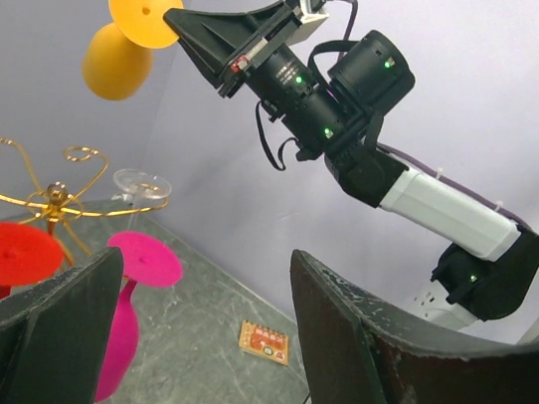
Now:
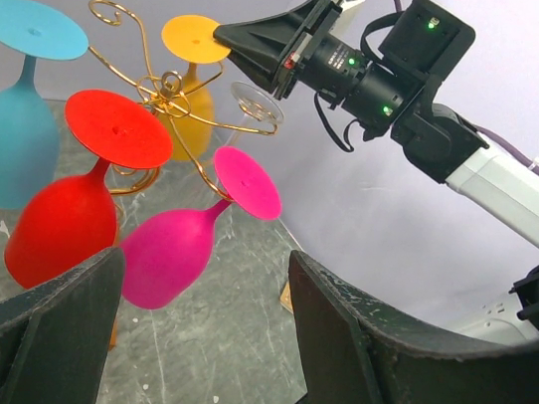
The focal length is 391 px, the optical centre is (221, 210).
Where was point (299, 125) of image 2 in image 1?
[210, 180]
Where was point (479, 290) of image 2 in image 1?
[407, 274]
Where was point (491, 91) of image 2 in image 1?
hidden
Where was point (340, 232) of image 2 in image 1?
[277, 263]
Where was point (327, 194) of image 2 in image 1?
[254, 233]
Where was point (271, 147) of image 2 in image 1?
[192, 206]
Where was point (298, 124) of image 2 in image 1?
[209, 179]
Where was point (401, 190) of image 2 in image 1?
[313, 209]
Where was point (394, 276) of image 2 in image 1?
hidden
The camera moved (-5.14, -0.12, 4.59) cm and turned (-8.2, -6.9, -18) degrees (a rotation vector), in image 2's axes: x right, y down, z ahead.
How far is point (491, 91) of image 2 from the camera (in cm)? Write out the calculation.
Match in image 1: hidden, so can't triangulate
Depth by eye: about 70.2 cm
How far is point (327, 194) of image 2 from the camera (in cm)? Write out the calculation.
Match in image 1: (254, 233)
Lens distortion: small
Corrected for the turn = (254, 233) rotated by (8.2, 6.9, 18) degrees = (301, 194)
Shift in x = 301 - 327 = -26 px
Pixels from centre = 301 - 221 = 80 px
Depth = (focal length * move right - pixels from centre * move ahead) / shift = (391 * (-5.14) - 80 * 4.59) / (-26) = (-2009.74 - 367.2) / (-26) = -2376.94 / (-26) = 91.4 cm
